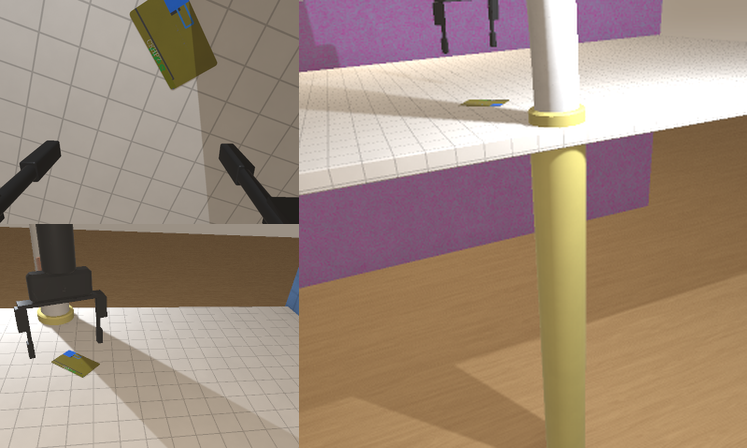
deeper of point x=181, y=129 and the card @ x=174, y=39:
point x=181, y=129
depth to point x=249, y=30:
184 millimeters
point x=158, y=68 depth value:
197 millimeters
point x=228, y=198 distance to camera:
251 millimeters
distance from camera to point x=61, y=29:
185 millimeters
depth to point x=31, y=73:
199 millimeters
